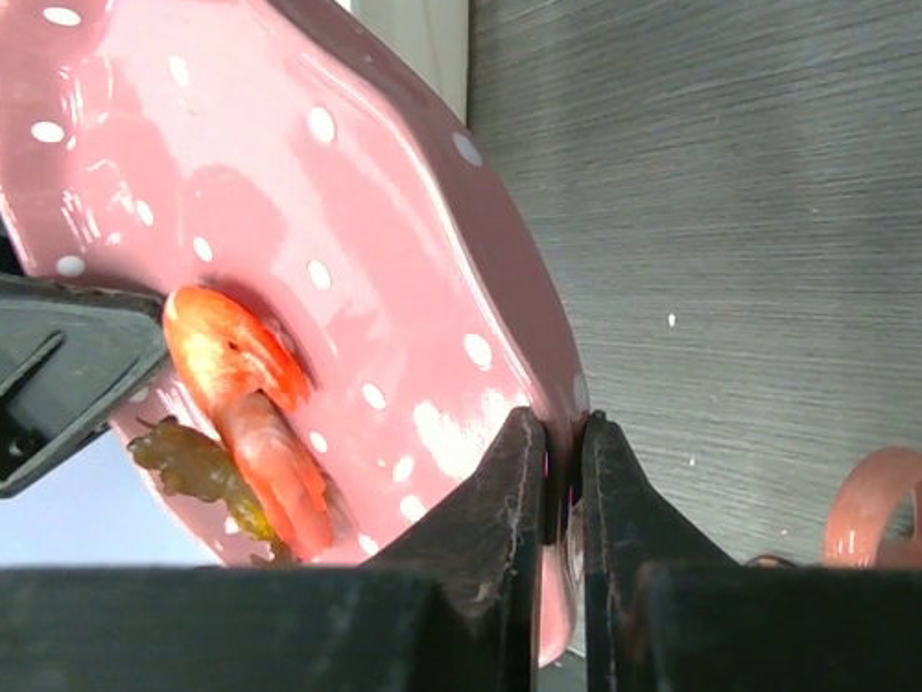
Hit the shrimp at (248, 399) from its left side, as seen in the image: would it move toward the picture's middle? Answer in JSON. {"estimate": "yes"}
Is the strip of image to the left of the plate at (220, 168) narrower than the strip to its right? Answer in JSON. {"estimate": "yes"}
Suppose you stand behind the camera facing the same way. Which shoulder, left or right, is the shrimp at (248, 399) closer to? Answer in JSON. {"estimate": "left"}
